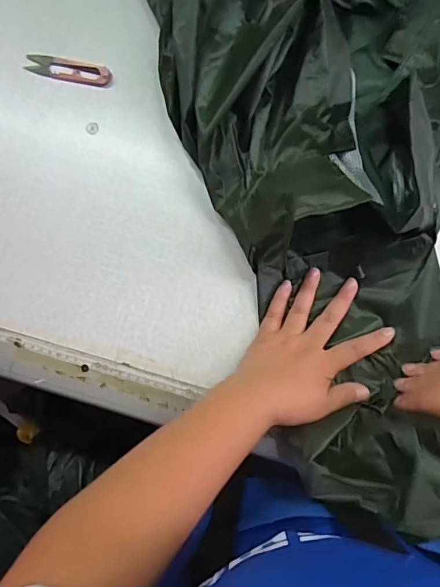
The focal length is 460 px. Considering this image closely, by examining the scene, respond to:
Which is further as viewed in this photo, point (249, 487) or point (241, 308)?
point (249, 487)

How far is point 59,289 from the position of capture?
0.501 metres

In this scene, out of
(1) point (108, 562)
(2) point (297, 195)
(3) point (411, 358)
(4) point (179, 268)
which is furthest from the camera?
(4) point (179, 268)

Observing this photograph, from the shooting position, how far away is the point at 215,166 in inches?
18.32

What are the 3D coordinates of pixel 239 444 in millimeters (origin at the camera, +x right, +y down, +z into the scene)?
(16, 120, 366)

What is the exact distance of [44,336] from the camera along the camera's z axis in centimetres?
49.5

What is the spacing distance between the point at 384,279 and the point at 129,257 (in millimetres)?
264

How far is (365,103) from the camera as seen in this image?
0.461 m

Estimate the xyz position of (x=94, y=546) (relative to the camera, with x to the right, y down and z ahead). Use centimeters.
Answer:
(-7.9, 15.9, 29.0)

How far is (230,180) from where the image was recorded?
0.469 meters

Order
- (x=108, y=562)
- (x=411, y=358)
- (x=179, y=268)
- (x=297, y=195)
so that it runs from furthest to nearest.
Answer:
(x=179, y=268) > (x=411, y=358) > (x=297, y=195) > (x=108, y=562)

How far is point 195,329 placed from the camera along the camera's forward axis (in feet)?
1.566

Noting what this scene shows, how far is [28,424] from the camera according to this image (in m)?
0.923

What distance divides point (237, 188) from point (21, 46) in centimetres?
32.3

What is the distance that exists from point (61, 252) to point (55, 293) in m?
0.046

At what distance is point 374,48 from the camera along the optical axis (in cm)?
47.4

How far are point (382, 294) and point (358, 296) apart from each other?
0.076ft

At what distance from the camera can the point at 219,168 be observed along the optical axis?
0.467 m

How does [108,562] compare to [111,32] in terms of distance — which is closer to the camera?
[108,562]

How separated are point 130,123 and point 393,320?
352 mm

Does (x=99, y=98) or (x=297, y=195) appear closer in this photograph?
(x=297, y=195)

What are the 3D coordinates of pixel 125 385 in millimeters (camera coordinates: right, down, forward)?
(-99, 96, 480)

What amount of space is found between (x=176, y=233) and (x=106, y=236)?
0.257ft
